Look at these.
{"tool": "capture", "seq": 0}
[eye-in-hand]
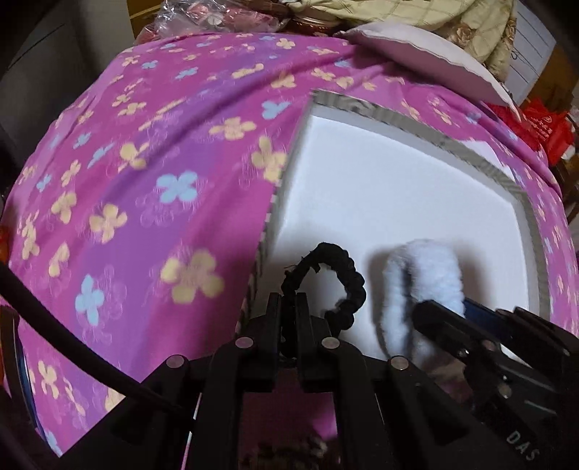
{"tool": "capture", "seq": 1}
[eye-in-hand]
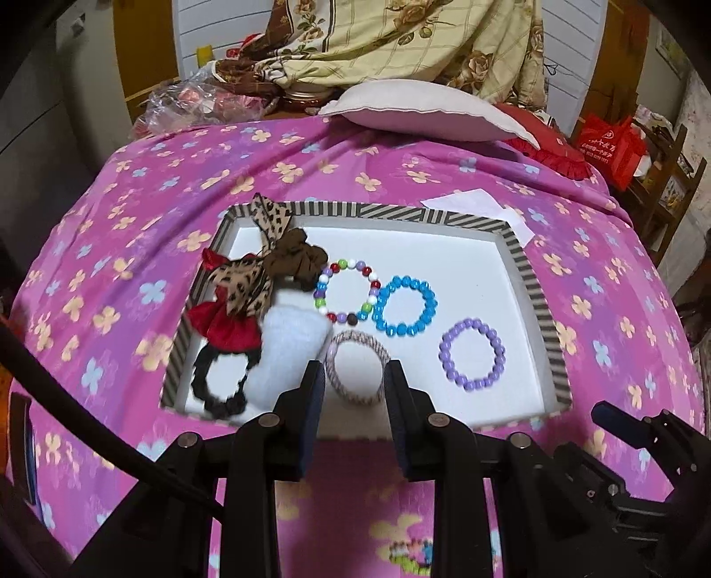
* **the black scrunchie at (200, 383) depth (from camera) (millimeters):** 189
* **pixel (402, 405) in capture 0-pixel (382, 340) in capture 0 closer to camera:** pixel (402, 405) in capture 0
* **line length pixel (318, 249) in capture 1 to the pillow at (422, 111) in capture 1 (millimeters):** 318
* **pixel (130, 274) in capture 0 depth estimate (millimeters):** 136
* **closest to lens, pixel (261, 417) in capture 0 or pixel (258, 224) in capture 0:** pixel (261, 417) in capture 0
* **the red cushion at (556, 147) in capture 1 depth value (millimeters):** 474
